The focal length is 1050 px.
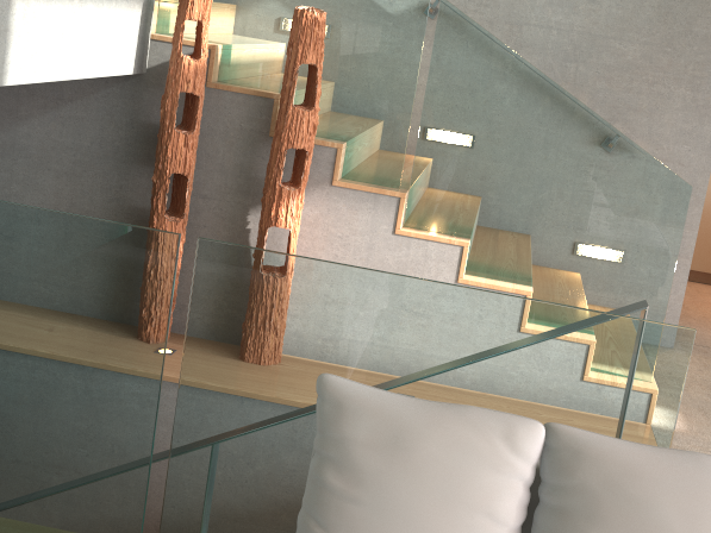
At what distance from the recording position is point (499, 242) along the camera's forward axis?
4.85 meters

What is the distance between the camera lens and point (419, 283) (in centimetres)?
277

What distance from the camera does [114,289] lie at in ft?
9.54

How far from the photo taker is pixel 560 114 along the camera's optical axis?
4688mm

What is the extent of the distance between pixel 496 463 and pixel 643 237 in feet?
9.35

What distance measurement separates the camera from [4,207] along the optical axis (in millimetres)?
2907

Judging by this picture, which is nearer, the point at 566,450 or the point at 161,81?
the point at 566,450

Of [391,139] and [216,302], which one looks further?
[391,139]

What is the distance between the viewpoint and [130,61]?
4635 mm

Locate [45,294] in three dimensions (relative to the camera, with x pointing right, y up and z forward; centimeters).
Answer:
(-84, -7, 294)

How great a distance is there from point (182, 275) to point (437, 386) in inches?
96.9

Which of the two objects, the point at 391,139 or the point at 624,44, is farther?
the point at 624,44

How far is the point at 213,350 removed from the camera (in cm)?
290

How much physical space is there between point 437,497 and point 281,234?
2908 mm

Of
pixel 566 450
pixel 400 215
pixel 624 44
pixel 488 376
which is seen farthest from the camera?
pixel 624 44

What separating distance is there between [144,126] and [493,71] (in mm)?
1632

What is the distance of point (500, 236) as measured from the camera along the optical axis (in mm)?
4849

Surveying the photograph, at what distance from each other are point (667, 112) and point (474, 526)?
429cm

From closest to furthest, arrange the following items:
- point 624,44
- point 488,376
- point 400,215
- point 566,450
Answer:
point 566,450 < point 488,376 < point 400,215 < point 624,44

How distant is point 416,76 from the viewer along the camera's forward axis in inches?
187

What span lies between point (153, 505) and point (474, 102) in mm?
2272

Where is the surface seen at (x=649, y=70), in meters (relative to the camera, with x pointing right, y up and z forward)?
(1.67, 1.11, 5.85)

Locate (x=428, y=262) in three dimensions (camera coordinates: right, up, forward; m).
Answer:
(0.33, 0.02, 4.84)
